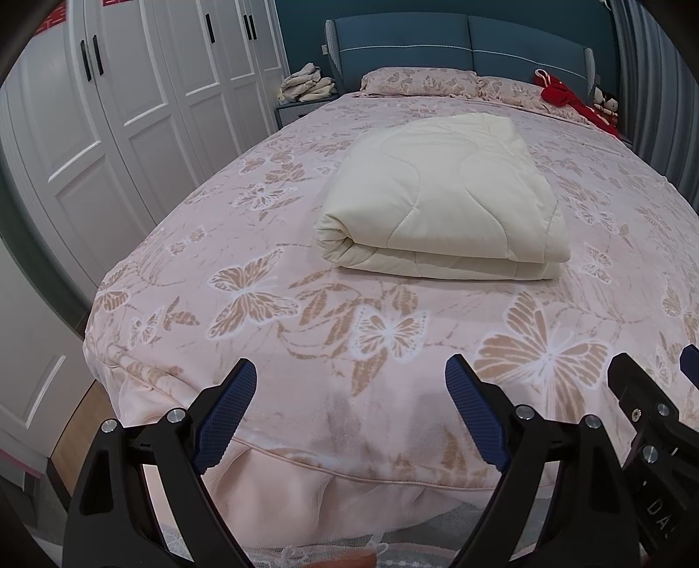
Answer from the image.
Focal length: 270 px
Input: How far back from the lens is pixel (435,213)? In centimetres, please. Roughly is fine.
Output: 21
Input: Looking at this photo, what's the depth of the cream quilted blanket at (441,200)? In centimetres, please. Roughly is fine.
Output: 21
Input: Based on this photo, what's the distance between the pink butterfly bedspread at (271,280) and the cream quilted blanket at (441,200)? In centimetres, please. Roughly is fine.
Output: 20
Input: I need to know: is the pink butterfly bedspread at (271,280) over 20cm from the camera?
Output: yes
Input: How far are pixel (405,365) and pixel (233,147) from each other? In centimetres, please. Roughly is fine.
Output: 164
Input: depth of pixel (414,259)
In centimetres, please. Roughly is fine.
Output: 25
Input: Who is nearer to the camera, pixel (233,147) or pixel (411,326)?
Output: pixel (411,326)
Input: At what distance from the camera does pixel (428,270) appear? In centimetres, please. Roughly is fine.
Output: 25
